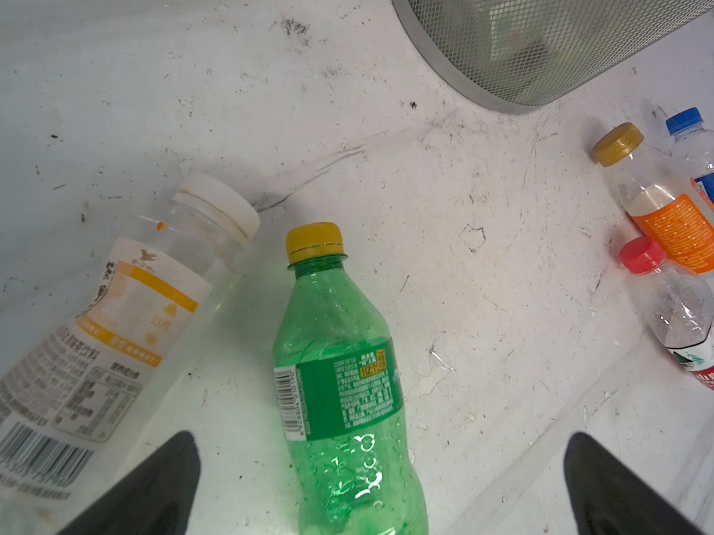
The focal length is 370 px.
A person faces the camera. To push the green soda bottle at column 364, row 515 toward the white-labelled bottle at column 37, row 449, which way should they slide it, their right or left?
right

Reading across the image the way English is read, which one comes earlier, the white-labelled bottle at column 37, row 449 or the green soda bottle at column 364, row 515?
the white-labelled bottle

